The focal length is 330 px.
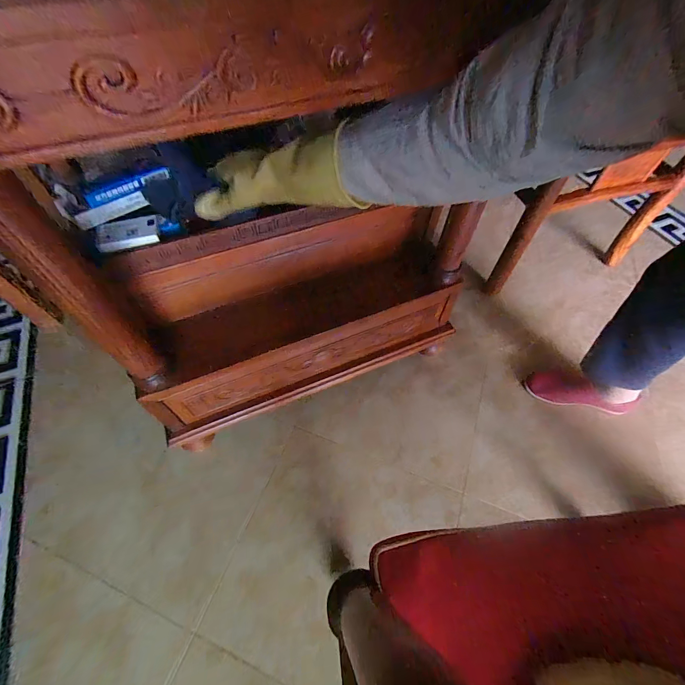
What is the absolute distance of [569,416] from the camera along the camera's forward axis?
2.625ft

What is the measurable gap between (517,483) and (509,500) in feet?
0.16

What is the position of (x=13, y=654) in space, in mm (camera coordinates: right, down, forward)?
(-580, 550, 583)

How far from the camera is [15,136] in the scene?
6.56 inches

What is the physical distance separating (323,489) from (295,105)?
2.206ft

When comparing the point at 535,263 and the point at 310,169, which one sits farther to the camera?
the point at 535,263

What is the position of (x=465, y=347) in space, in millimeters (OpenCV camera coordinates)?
(335, 13, 904)

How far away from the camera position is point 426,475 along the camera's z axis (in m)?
0.72

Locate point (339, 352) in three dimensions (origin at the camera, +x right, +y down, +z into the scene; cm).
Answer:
(-0.7, 2.1, 70.0)

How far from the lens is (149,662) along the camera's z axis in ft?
1.88

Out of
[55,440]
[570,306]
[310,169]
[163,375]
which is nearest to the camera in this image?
[310,169]

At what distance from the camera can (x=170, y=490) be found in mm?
688

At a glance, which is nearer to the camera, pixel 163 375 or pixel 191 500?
pixel 163 375

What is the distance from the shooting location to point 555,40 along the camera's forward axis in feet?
0.54

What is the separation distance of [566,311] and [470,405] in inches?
18.24

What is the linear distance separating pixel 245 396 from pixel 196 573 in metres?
0.33

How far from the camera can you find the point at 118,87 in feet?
0.56

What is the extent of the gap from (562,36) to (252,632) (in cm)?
82.1

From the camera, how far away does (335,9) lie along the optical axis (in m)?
0.18

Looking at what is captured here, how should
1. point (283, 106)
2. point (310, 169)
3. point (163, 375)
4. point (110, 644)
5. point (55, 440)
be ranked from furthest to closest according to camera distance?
point (55, 440), point (110, 644), point (163, 375), point (310, 169), point (283, 106)

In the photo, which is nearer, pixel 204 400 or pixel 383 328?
pixel 204 400

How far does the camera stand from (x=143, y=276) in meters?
0.52

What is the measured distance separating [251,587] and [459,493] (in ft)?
1.46
